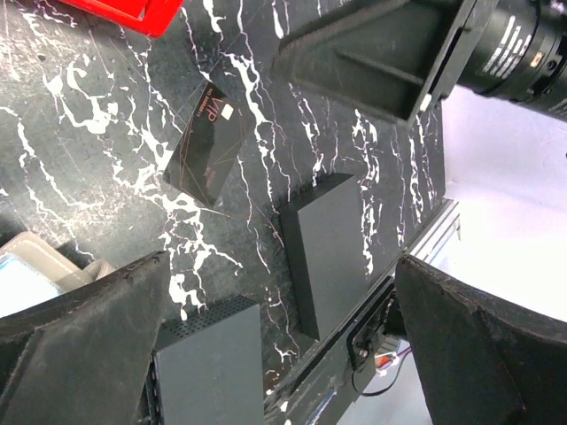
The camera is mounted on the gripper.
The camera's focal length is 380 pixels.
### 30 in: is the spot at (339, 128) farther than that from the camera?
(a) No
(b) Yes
(a) No

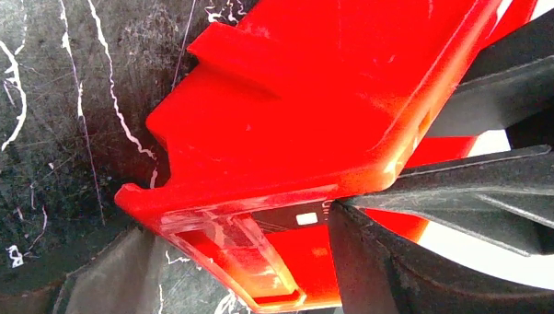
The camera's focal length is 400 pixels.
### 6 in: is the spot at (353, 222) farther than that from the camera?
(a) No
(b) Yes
(a) No

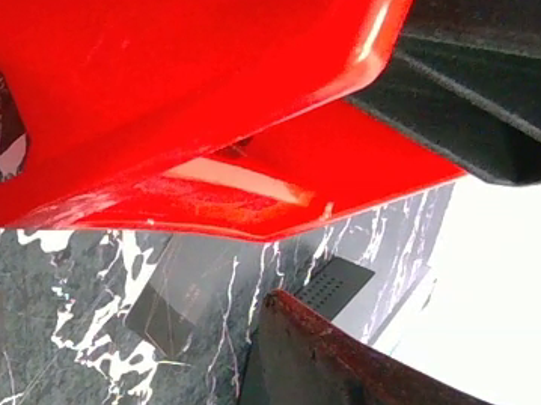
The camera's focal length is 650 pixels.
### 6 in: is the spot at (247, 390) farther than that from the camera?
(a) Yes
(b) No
(a) Yes

